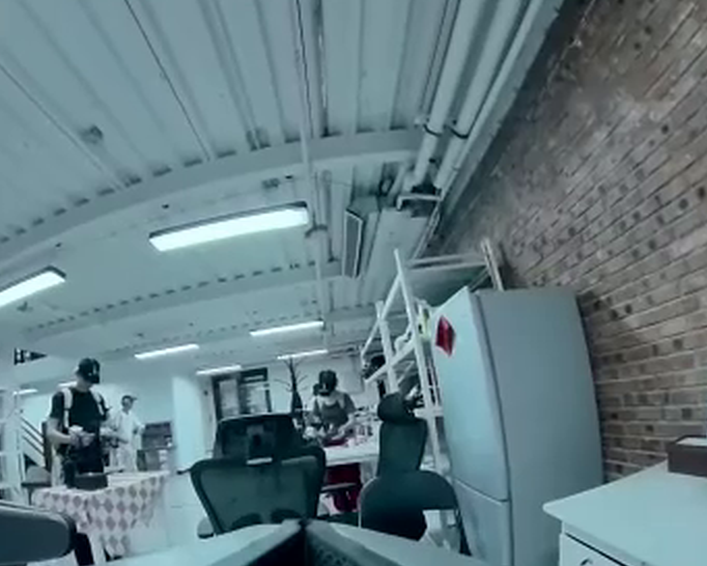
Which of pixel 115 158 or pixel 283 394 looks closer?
pixel 115 158

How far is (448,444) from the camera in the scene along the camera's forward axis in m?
1.433

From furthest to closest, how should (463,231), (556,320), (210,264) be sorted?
(210,264)
(463,231)
(556,320)

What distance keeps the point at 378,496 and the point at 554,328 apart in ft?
3.416

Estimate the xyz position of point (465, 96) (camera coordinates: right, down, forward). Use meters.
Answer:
(0.624, -1.046, 1.696)

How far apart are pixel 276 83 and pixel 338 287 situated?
8.360ft

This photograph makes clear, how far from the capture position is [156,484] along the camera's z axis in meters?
1.601

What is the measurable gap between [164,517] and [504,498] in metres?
2.352

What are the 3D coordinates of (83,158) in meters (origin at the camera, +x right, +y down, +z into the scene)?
(-1.712, -0.949, 1.660)

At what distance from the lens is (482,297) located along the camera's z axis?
1.241m

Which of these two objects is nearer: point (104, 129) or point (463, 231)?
point (104, 129)

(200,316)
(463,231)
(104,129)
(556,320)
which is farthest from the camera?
(200,316)

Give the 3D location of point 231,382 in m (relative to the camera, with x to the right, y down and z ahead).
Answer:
(-1.557, 1.229, 3.631)

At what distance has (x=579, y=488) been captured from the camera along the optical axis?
987mm

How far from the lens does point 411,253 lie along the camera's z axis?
336.5 cm

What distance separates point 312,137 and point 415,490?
2209mm

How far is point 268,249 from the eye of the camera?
341.9cm

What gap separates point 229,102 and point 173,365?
128.02 inches

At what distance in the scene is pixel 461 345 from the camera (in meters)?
1.305

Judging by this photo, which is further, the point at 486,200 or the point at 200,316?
the point at 200,316

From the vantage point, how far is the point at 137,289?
3309 millimetres

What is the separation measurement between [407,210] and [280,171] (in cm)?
105.0

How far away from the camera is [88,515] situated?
1.004 m
